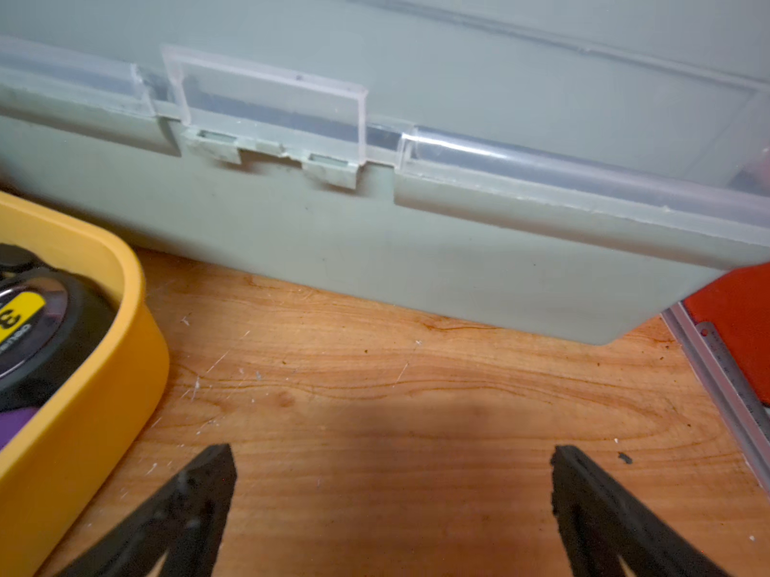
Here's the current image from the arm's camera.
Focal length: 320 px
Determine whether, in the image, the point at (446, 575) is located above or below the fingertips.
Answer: below
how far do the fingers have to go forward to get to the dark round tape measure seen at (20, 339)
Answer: 5 centimeters
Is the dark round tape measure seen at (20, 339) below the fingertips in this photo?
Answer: no
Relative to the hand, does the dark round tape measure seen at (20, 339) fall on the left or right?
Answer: left
